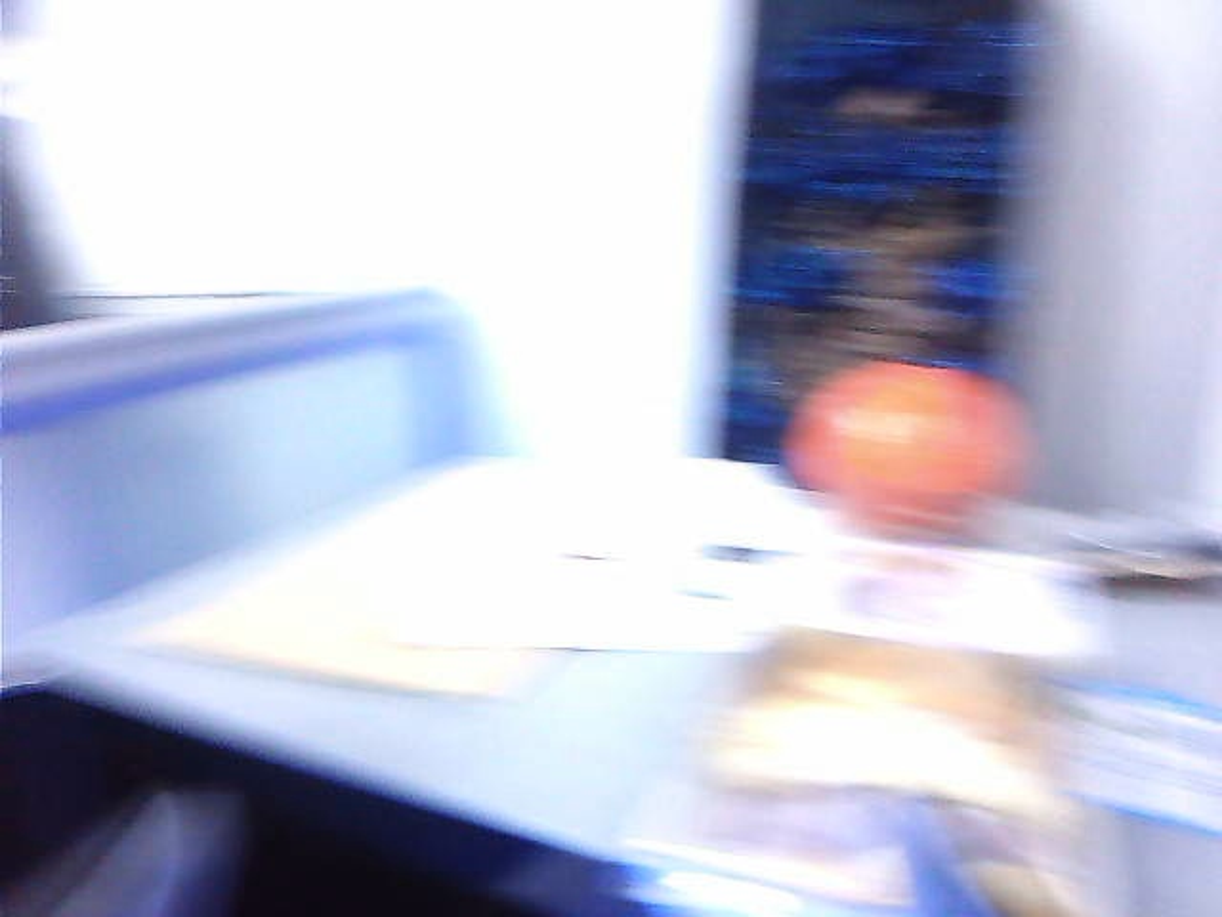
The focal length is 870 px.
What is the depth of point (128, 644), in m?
0.315
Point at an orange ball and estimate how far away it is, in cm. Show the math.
Position in the image: (909, 440)
Edges: (895, 526), (912, 365)
Apparent size = √((912 − 895)² + (526 − 365)²) = 162 px
Real size ≈ 7.0 cm
Depth = focal length × real size ÷ apparent size = 870 × 7.0 ÷ 162 = 37.6 cm
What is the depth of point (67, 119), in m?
1.006
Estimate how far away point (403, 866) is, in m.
0.203
